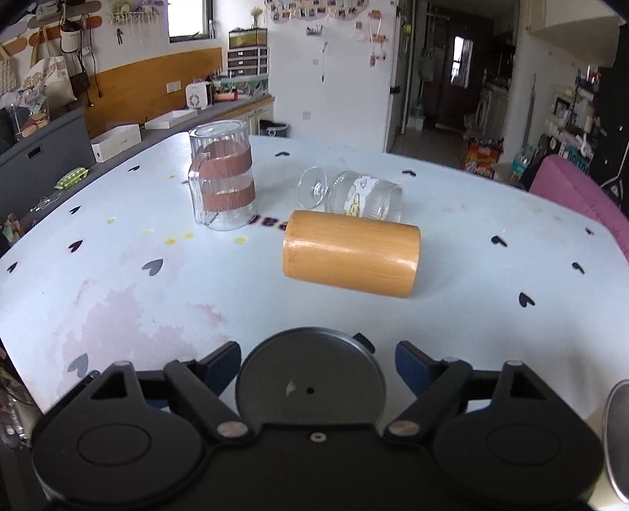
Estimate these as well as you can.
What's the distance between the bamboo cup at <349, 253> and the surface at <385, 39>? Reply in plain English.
2.36 m or so.
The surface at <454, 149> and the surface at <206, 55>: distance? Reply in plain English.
Looks like 2.78 m.
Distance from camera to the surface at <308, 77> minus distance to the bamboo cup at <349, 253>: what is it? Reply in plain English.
About 1.88 m further away.
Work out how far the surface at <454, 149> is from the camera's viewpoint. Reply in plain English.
Roughly 2.87 m.
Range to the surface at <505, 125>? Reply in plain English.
Its depth is about 1.87 m.
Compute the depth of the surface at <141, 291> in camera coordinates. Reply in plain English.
It's about 0.28 m away.
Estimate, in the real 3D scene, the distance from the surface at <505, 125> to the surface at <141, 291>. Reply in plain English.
2.68 m
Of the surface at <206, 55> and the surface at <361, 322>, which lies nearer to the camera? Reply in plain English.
The surface at <361, 322>, by the look of it.
